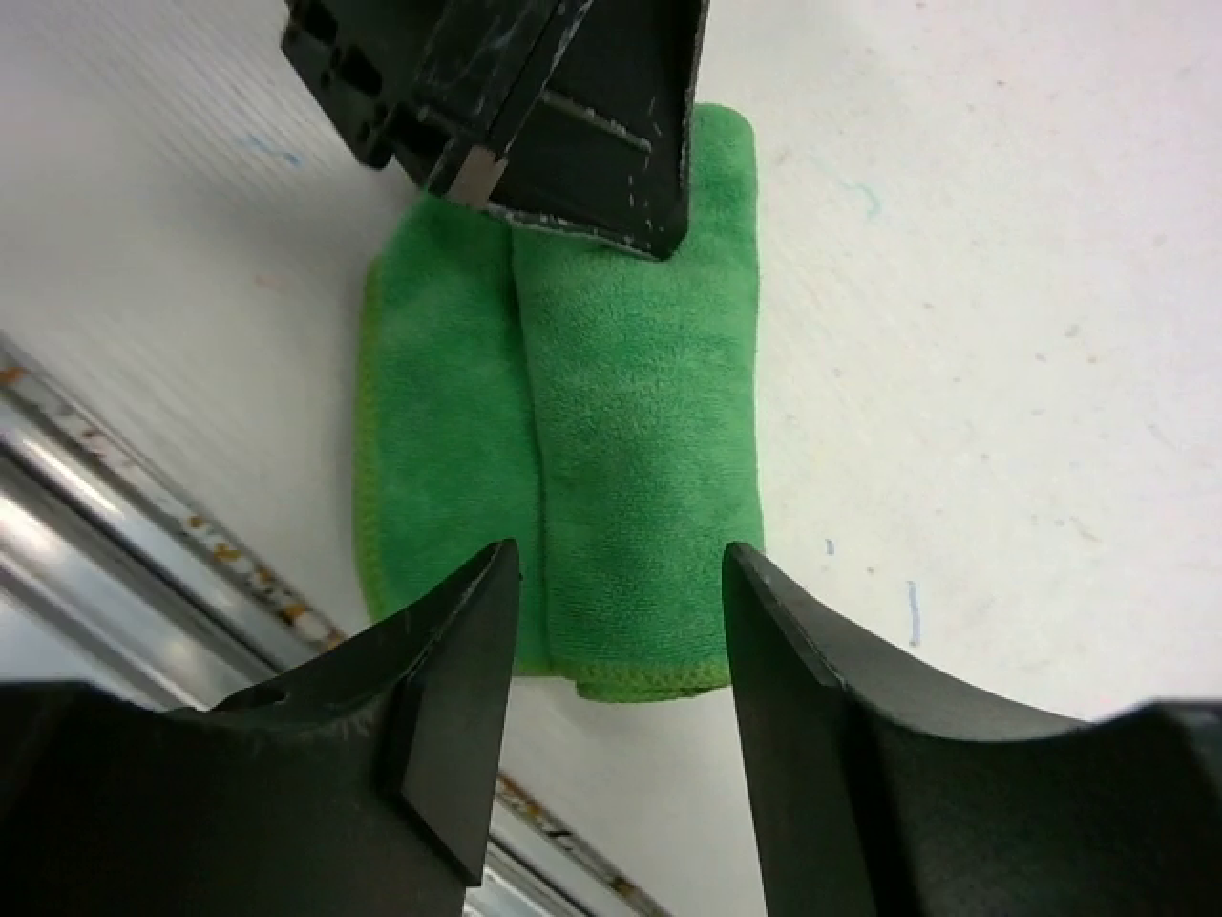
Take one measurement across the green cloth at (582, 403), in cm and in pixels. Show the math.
Physical size ≈ 10.5 cm
Edges: (360, 407), (753, 401)
Size in pixels = √((753 - 360)² + (407 - 401)²) = 393 px
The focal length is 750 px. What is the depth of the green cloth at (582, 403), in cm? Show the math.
Depth = focal length · physical size / size in pixels = 750 · 10.5 / 393 = 20.0 cm
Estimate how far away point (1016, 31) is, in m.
0.292
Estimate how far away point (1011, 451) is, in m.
0.292
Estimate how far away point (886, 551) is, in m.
0.273
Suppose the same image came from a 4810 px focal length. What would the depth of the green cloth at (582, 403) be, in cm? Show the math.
Depth = focal length · physical size / size in pixels = 4810 · 10.5 / 393 = 128.5 cm
